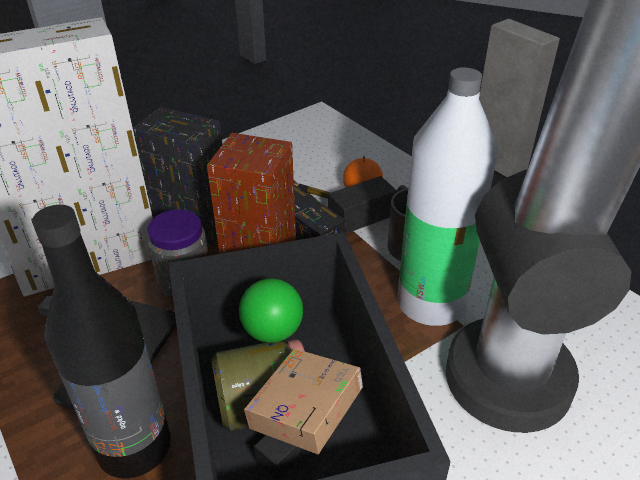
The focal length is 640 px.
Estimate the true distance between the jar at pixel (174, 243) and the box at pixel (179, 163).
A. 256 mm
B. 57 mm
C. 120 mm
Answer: C
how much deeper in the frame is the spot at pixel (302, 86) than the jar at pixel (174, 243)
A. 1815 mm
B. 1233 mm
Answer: A
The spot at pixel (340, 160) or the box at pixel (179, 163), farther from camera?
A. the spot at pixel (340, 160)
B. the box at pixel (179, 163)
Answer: A
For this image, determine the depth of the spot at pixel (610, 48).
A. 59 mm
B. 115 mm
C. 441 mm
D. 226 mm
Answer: C
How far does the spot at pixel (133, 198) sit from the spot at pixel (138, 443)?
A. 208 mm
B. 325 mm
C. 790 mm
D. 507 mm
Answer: B
